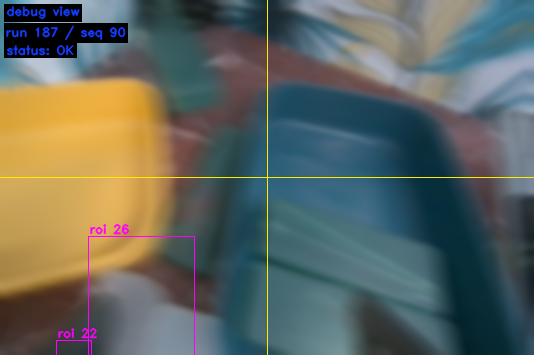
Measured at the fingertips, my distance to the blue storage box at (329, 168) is 31.6 cm.
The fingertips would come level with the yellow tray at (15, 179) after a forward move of 22.1 cm.
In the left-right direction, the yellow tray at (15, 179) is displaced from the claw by 29.1 cm left.
